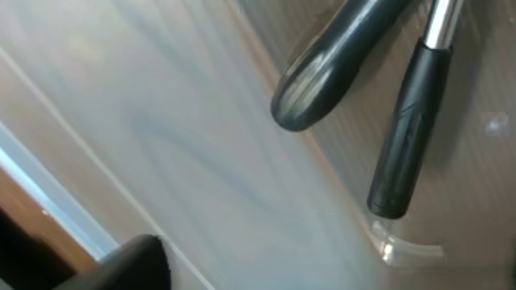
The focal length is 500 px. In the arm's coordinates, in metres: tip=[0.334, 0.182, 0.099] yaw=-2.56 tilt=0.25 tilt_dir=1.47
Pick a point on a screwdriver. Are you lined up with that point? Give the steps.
Screwdriver: pixel (423, 86)
Spot straight below the gripper: (376, 37)
Offset right in the picture ≈ 0.017 m
Offset up in the picture ≈ -0.017 m
Picture right, in the arm's axes = (cos(yaw), sin(yaw)) = (cos(-2.56), sin(-2.56)) = (-0.836, -0.549)
Picture up, in the arm's axes = (-sin(yaw), cos(yaw)) = (0.549, -0.836)
Move = offset right · picture right + offset up · picture up = 0.017 · (-0.836, -0.549) + (-0.017) · (0.549, -0.836) = (-0.024, 0.005) m
Goal = tip + move = (0.334, 0.182) + (-0.024, 0.005) = (0.310, 0.187) m
Distance to move = √((-0.024)² + 0.005²) = 0.025 m
Lined up (within 0.02 m)? 0.025 ≥ 0.02, so no
